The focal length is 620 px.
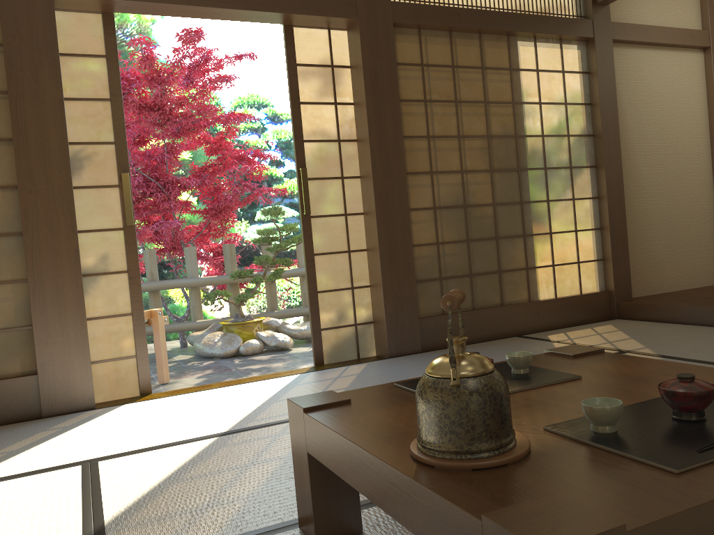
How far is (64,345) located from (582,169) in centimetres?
390

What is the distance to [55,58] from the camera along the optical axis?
10.8ft

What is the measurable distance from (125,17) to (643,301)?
8.48 meters

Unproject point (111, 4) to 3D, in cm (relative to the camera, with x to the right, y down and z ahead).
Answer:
(-137, -147, 346)

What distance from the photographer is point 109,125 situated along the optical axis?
358 centimetres

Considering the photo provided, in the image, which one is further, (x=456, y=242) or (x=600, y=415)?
(x=456, y=242)

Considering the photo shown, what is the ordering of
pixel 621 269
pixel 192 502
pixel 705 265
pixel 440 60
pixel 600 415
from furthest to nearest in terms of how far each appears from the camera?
pixel 705 265
pixel 621 269
pixel 440 60
pixel 192 502
pixel 600 415

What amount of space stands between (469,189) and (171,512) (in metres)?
3.23

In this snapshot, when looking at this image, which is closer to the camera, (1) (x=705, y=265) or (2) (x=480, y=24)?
(2) (x=480, y=24)

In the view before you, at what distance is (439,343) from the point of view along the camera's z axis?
429cm

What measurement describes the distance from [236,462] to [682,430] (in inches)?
61.8

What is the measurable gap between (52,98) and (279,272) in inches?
118

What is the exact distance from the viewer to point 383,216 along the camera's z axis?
13.4ft

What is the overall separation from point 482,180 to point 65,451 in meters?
3.20

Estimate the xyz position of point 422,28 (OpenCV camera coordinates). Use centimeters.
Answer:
(46, -166, 430)

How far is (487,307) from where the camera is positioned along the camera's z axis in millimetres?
4517

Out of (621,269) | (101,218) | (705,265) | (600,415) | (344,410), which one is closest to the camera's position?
(600,415)

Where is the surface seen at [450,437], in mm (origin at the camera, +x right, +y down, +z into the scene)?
(160, 293, 1062)

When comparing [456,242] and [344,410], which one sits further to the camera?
[456,242]

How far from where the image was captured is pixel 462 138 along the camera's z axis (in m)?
4.45

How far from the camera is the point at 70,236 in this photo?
330 centimetres

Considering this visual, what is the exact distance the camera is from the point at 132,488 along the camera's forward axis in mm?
2062

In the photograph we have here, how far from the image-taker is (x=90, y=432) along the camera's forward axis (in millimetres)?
2833
